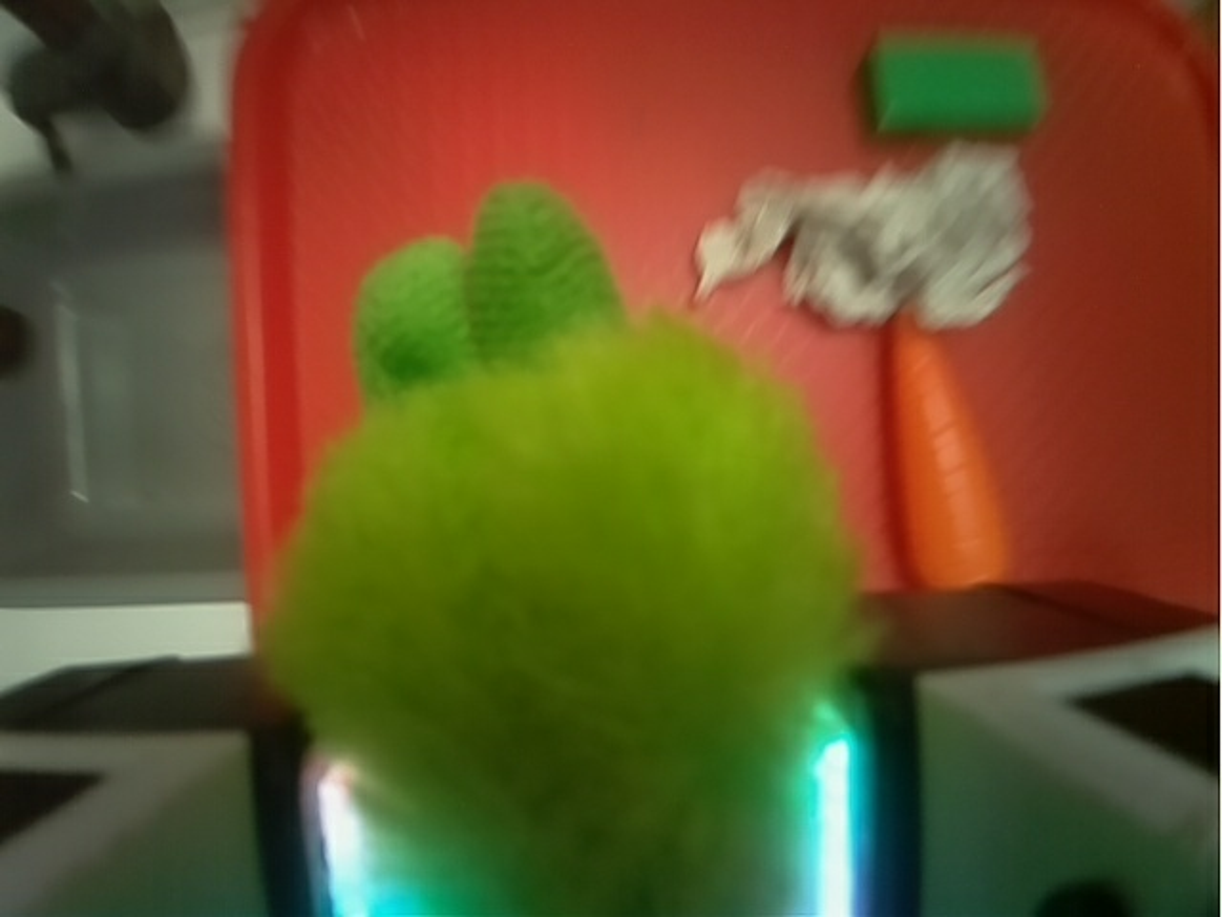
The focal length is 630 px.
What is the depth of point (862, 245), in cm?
19.1
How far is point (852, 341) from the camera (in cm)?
21.4
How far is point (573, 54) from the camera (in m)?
0.210
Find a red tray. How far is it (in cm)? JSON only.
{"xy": [384, 109], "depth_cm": 21.2}
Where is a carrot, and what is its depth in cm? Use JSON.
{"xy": [957, 545], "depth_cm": 19.5}
